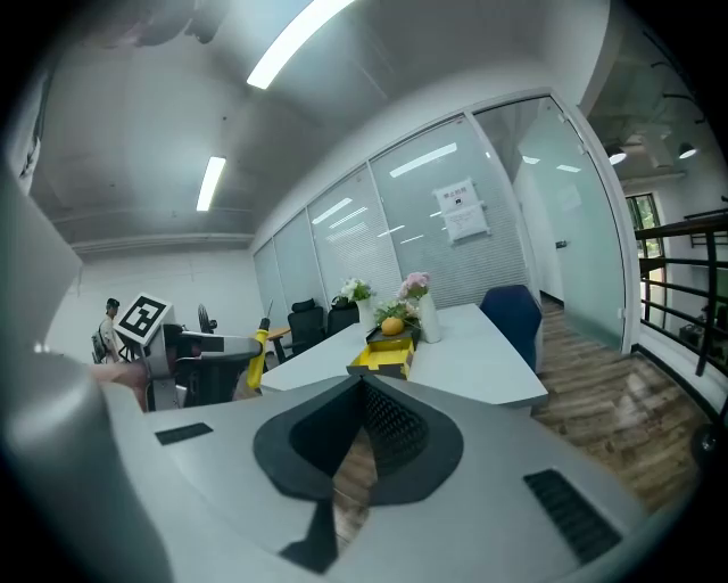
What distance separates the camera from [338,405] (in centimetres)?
8.1

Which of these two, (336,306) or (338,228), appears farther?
(338,228)

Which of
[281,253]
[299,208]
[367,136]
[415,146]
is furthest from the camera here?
[281,253]

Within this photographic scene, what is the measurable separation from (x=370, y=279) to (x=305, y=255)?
1.195 meters

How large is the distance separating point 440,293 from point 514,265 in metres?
0.656

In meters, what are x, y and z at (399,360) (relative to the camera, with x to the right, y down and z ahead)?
(0.130, 0.253, 0.590)

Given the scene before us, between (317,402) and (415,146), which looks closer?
(317,402)

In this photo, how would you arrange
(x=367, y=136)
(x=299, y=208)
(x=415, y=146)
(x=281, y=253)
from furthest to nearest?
(x=281, y=253), (x=299, y=208), (x=367, y=136), (x=415, y=146)

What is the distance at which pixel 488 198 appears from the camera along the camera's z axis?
110.7 centimetres

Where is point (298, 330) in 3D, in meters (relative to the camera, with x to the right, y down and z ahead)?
(-0.871, 0.535, 2.177)

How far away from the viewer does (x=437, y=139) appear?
1212 millimetres

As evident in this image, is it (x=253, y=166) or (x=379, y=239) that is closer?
(x=379, y=239)

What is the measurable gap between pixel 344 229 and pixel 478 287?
61.00 inches

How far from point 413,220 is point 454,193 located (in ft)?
1.425

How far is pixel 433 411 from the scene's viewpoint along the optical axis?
0.204 ft

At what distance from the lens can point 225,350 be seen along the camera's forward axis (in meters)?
0.169

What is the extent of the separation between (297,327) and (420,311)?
192.8 cm

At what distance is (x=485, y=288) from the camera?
1239mm

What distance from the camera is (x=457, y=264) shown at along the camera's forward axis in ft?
4.399

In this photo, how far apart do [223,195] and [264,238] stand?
128.8 centimetres

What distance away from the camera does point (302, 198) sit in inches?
93.20

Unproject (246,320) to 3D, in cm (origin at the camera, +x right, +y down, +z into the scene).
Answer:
(-262.0, 66.5, 336.5)

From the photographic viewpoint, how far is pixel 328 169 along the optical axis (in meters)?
2.004
